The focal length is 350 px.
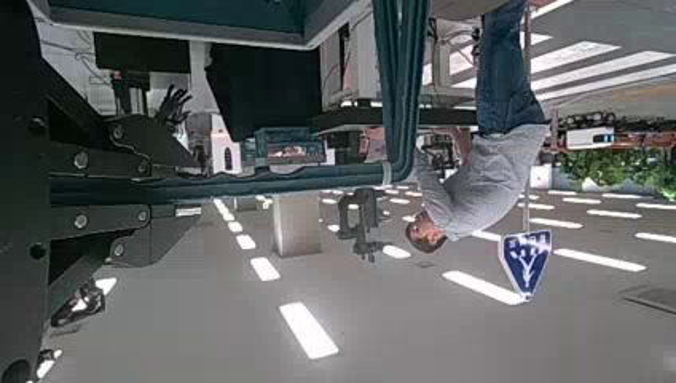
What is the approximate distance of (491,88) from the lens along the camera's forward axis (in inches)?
64.05

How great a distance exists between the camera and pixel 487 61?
1644mm

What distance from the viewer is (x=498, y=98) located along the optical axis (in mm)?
1612

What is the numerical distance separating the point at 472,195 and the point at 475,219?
0.402 ft

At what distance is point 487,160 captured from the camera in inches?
65.99

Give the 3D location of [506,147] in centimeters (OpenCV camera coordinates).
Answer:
(78.0, -22.6, 162.0)

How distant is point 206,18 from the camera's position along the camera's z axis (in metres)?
0.476

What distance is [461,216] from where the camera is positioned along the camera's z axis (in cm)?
173.7

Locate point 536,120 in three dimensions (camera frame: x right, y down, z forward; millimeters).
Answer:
(906, -347, 1588)

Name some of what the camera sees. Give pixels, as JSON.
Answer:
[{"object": "teal bar", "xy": [399, 96]}]

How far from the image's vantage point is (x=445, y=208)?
1.733 metres

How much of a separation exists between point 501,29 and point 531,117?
0.429 metres

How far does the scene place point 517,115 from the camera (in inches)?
62.61
